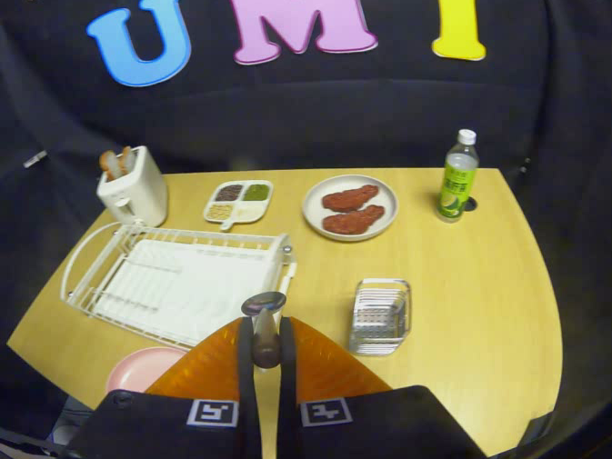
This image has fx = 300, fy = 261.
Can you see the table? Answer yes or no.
Yes.
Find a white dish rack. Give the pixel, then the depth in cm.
(x=175, y=279), 53.4 cm
